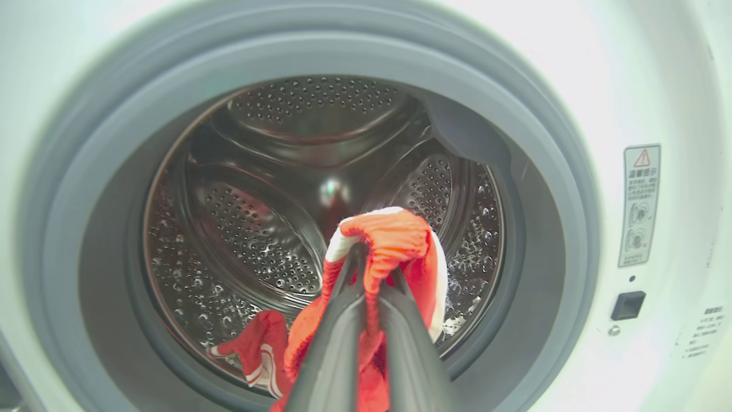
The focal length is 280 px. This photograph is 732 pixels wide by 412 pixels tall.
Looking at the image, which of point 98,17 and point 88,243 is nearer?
point 98,17

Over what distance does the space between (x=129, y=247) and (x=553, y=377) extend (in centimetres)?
33.3

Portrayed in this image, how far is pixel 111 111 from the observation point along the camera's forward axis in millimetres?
123

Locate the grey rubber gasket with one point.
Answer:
(532, 149)

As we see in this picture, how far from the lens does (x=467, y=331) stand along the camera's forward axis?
9.70 inches

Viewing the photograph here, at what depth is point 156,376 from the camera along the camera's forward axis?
19.4 centimetres

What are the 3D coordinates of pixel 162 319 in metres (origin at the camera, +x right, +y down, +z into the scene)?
(-0.159, 0.078, 0.213)

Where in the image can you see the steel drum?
(257, 229)

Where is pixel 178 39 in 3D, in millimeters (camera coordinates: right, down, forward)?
(-80, -77, 115)

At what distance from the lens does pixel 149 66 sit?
118mm

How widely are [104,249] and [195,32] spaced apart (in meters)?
0.147

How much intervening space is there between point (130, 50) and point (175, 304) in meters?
0.190

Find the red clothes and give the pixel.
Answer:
[388, 240]

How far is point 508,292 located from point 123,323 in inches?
11.17

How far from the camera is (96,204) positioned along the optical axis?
15.0cm

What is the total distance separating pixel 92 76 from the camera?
116mm

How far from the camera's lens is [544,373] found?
8.06 inches

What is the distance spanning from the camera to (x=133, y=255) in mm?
199
